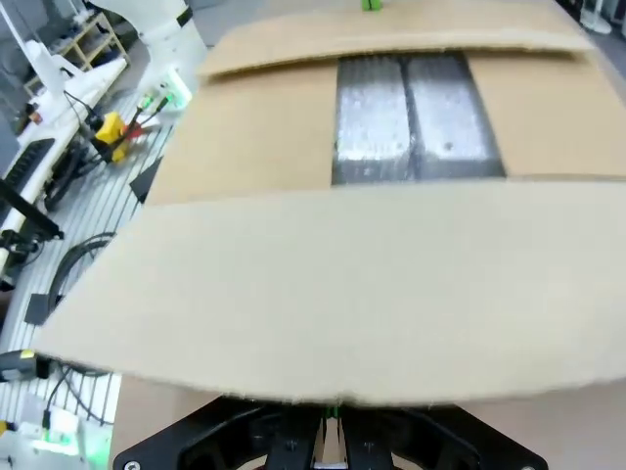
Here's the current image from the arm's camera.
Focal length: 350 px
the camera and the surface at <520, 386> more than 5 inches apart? No.
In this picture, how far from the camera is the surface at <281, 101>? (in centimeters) About 24.3 centimeters.
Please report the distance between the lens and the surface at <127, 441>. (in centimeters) About 23.6 centimeters.
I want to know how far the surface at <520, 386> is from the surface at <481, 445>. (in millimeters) My estimate is 18 millimeters.
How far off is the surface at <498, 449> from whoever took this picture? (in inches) Its depth is about 2.7 inches.
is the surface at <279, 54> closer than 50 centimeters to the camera Yes.
